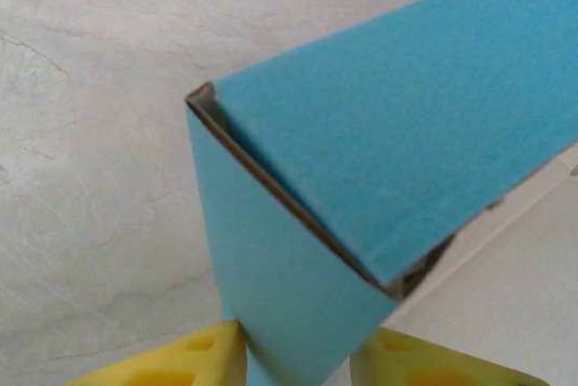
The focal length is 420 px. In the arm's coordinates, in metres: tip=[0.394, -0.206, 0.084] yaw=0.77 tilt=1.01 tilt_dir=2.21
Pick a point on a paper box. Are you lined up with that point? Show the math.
Paper box: at (347, 151)
Where the gripper would land if it went straight down: (299, 347)
Gap right in the picture ≈ -0.006 m, ignoring height (the point only appears right of the landing spot because of the viewpoint)
Gap up in the picture ≈ 0.013 m
Picture right, in the arm's axes = (cos(yaw), sin(yaw)) = (cos(0.77), sin(0.77)) = (0.718, 0.696)
Picture up, in the arm's axes = (-sin(yaw), cos(yaw)) = (-0.696, 0.718)
Move = gap right × picture right + gap up × picture up = -0.006 × (0.718, 0.696) + 0.013 × (-0.696, 0.718) = (-0.013, 0.005) m
Goal = tip + move = (0.394, -0.206) + (-0.013, 0.005) = (0.381, -0.201) m
Distance to move = √((-0.013)² + 0.005²) = 0.014 m
Lined up (within 0.02 m)? 0.014 < 0.02, so yes
